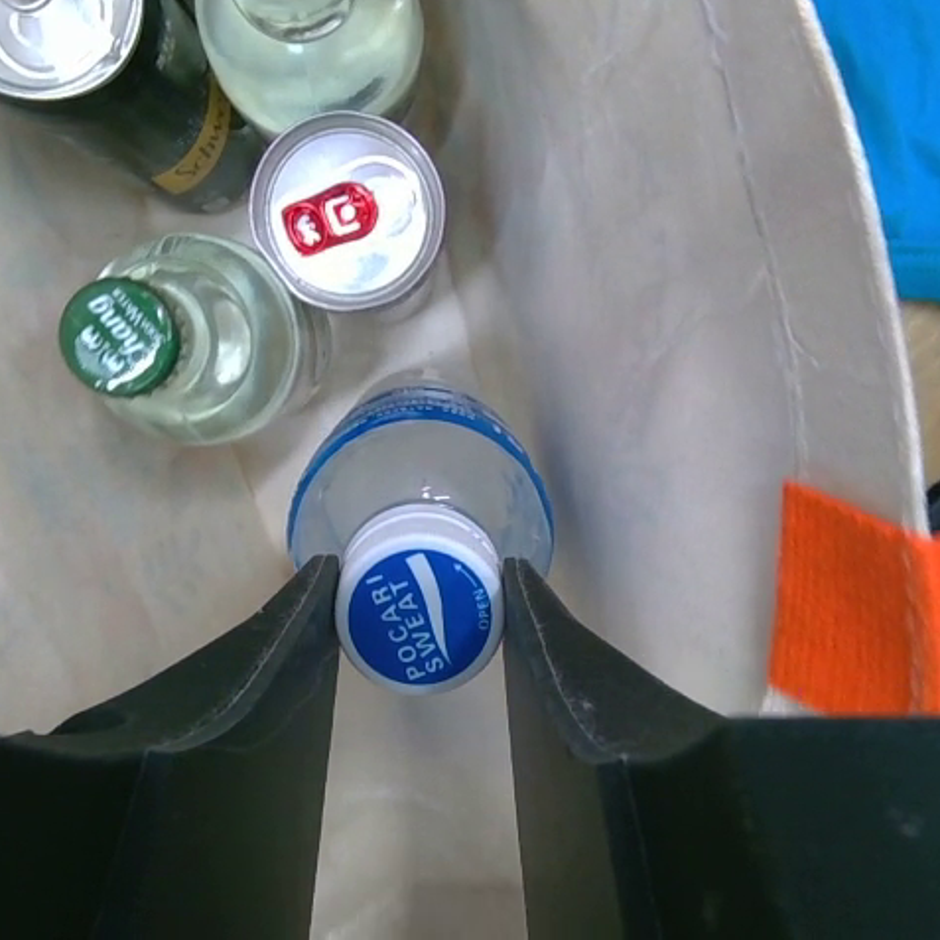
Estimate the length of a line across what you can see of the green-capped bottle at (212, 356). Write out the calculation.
Actual size ≈ 6.3 cm
Endpoints: (112, 263), (276, 416)
Size in pixels = √((276 − 112)² + (416 − 263)²) = 224 px
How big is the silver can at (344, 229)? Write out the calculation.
Actual size ≈ 5.2 cm
Endpoints: (328, 310), (367, 115)
Size in pixels = √((367 − 328)² + (310 − 115)²) = 199 px
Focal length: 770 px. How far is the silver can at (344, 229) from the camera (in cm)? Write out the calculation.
Distance from the camera = focal length × actual size ÷ size in pixels = 770 × 5.2 ÷ 199 = 20.1 cm
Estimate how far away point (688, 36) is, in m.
0.12
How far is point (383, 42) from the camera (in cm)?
21.1
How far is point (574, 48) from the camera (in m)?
0.17
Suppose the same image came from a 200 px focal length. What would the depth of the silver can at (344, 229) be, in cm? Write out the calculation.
Distance from the camera = focal length × actual size ÷ size in pixels = 200 × 5.2 ÷ 199 = 5.2 cm
